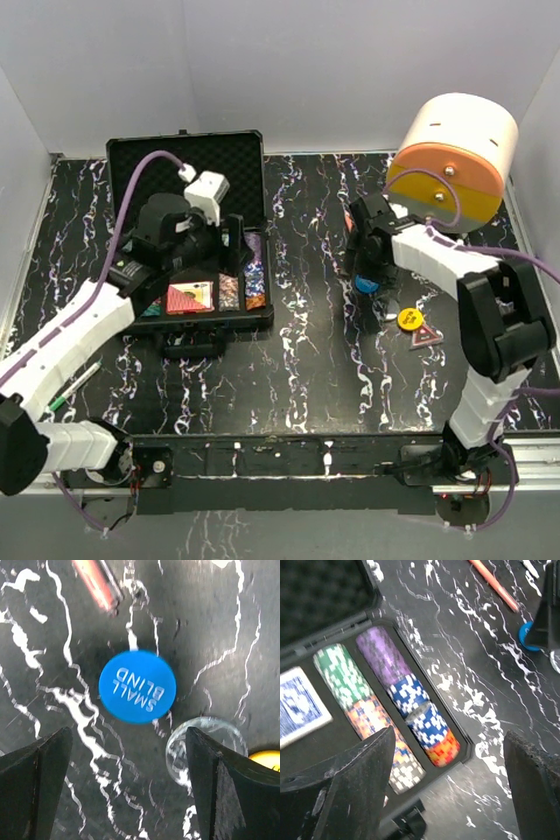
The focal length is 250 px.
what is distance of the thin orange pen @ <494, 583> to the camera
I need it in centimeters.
40.4 centimeters

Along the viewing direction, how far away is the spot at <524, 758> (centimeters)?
9.5 centimeters

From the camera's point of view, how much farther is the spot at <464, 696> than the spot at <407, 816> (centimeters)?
8.4 centimeters

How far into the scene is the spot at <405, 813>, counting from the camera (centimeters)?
28.3 centimeters

